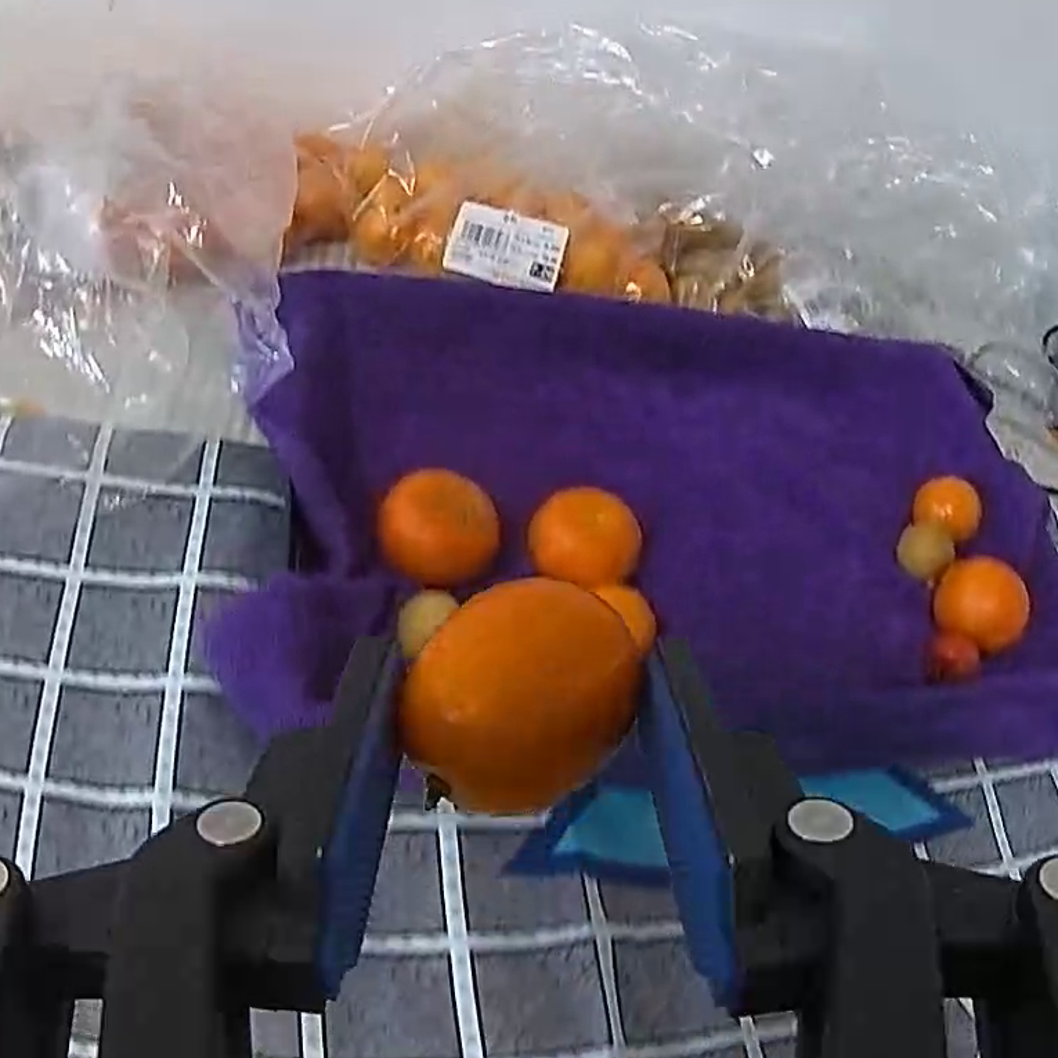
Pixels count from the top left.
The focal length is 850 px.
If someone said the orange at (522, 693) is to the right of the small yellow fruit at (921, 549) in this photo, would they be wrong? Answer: Yes
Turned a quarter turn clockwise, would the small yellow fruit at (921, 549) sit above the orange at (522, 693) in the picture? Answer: No
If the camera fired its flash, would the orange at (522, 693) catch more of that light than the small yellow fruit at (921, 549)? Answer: Yes
